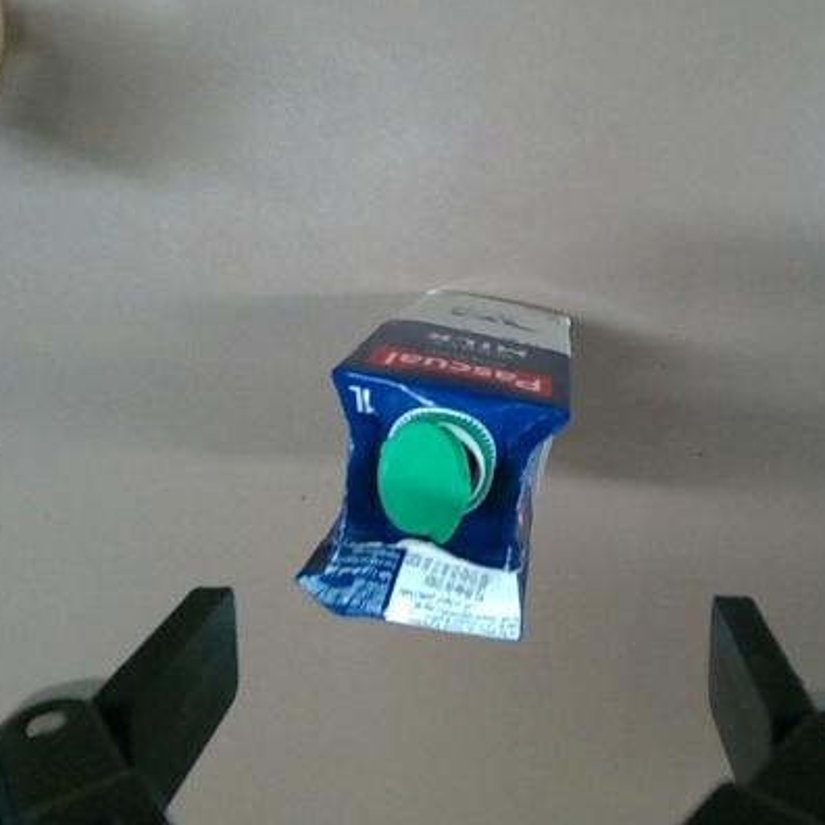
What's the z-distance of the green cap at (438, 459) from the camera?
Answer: Roughly 22.2 cm.
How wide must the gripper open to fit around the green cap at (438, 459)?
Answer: 3.2 cm, roughly.
